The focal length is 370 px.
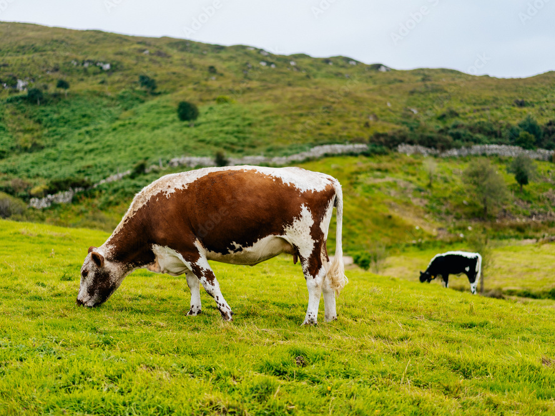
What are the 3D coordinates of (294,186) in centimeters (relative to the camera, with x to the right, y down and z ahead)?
(35, -45, 767)

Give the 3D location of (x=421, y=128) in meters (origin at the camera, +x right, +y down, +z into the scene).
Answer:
(29.47, -16.32, 75.64)

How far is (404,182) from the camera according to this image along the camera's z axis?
4873 centimetres

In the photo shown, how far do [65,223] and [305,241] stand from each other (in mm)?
36231

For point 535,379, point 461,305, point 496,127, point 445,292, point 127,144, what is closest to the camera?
point 535,379

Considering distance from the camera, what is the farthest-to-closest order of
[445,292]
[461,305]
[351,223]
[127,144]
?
[127,144] > [351,223] > [445,292] > [461,305]

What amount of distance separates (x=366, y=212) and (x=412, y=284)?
2404 cm

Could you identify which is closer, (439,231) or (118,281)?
(118,281)

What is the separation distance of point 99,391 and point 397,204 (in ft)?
139

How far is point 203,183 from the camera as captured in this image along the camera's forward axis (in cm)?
776

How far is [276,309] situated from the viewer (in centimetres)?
913

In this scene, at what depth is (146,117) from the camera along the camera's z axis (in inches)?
2916

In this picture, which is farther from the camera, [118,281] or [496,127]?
[496,127]

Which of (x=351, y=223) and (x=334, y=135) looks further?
(x=334, y=135)

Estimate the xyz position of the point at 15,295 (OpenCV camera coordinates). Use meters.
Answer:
(-6.09, 2.05, 8.76)

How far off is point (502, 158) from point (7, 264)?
65985mm

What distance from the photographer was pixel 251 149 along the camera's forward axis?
59.8 meters

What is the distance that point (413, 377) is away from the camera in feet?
17.1

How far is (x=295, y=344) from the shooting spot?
19.7ft

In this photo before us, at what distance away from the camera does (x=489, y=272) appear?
2607cm

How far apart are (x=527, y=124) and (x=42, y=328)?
82191 mm

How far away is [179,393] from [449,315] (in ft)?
24.8

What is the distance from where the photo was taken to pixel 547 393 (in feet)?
16.6
